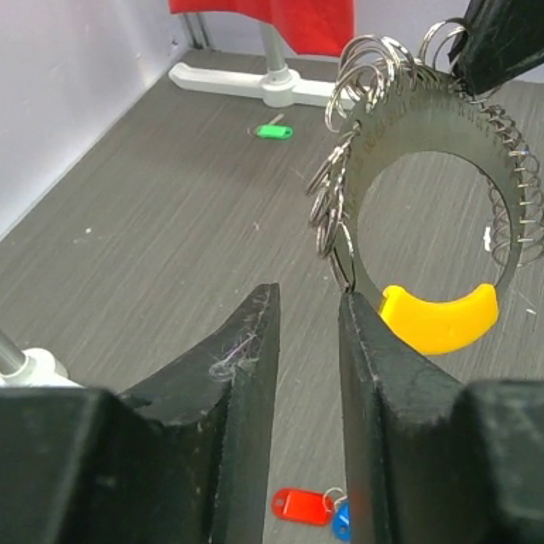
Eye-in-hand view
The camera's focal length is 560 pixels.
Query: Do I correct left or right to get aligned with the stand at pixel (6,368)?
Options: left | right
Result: left
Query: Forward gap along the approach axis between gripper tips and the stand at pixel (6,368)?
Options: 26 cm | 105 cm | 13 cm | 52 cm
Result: 13 cm
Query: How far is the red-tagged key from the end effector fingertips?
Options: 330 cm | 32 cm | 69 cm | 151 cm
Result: 32 cm
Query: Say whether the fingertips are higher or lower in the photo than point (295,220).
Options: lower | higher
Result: lower
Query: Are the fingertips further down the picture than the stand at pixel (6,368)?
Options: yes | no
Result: no
